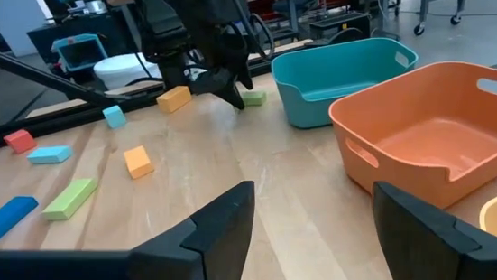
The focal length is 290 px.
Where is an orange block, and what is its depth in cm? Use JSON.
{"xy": [141, 167], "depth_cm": 39.9}
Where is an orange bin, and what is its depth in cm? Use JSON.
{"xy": [437, 129], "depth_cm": 38.4}
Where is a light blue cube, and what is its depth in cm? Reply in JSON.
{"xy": [46, 154], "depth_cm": 46.9}
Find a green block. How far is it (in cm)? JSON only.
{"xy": [59, 211], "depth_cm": 34.4}
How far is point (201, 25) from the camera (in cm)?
43.3
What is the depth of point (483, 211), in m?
0.175
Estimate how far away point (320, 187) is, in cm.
33.1
